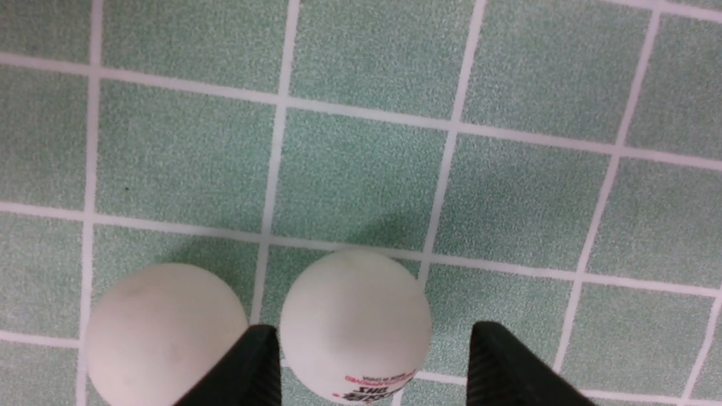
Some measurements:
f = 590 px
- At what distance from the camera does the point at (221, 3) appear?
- approximately 5.9 in
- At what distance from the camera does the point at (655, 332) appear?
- approximately 7.4 in
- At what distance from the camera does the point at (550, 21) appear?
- approximately 6.2 in
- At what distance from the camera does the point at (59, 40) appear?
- approximately 5.9 in
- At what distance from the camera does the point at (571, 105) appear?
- approximately 6.5 in
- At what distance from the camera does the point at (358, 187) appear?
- approximately 6.5 in
